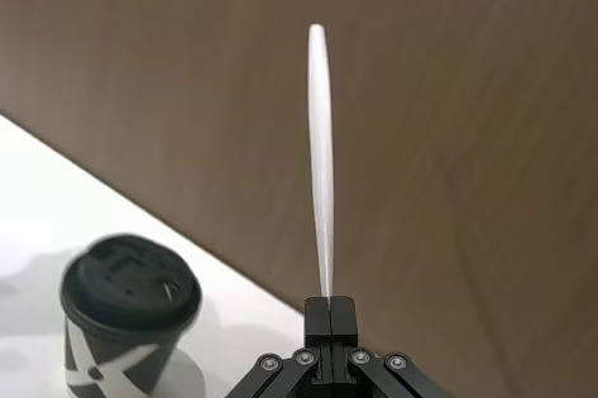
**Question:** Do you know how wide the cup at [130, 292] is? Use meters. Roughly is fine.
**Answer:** Roughly 0.08 meters.

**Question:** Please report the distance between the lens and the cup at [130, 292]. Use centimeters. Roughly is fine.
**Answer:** Roughly 29 centimeters.

